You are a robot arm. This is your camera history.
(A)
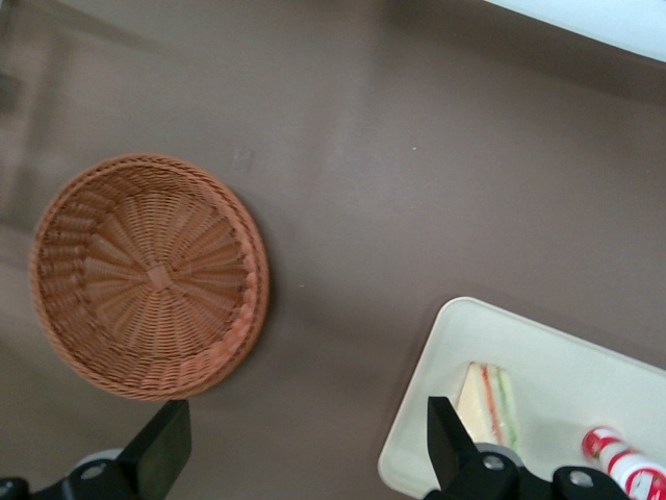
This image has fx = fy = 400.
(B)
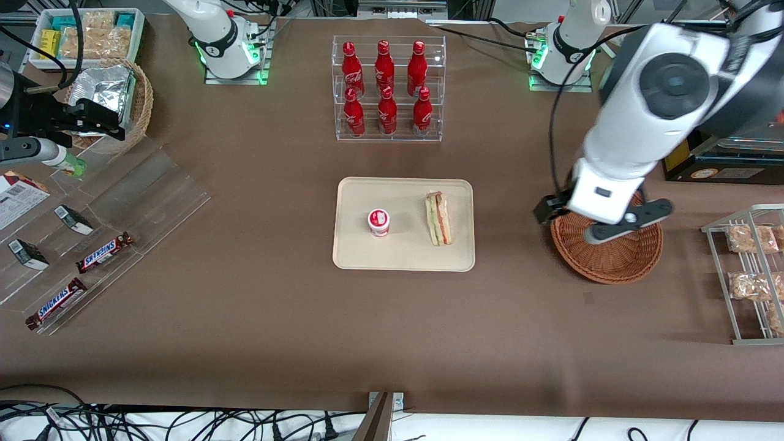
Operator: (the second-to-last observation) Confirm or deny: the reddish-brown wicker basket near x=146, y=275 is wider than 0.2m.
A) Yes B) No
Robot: A) Yes
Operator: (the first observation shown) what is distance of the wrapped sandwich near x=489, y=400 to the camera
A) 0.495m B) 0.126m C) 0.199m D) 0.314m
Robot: A) 0.495m
